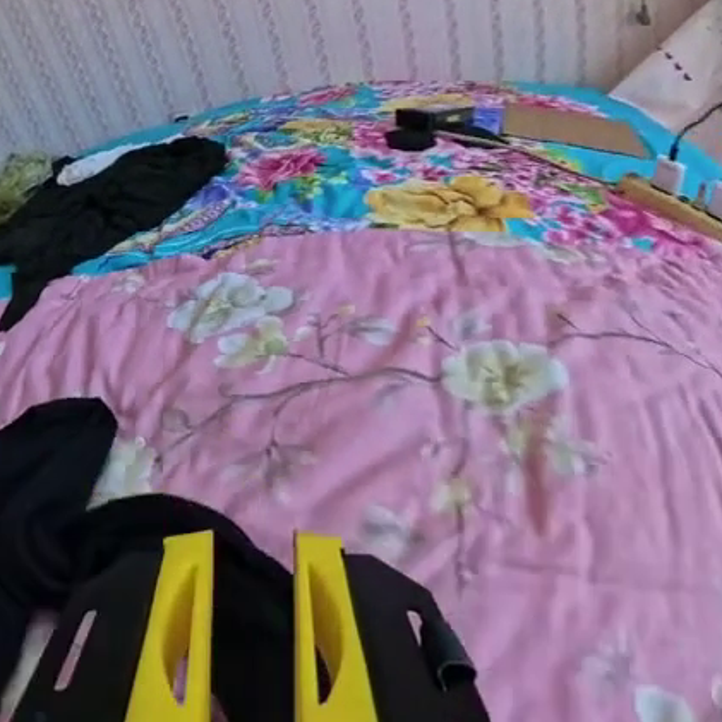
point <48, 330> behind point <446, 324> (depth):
10.7 centimetres
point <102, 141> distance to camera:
235.0 centimetres
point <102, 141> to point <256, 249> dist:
211.7 centimetres
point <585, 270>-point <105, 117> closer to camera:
point <585, 270>
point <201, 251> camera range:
95.6 centimetres
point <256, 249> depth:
89.1 centimetres
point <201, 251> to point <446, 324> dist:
54.1 centimetres
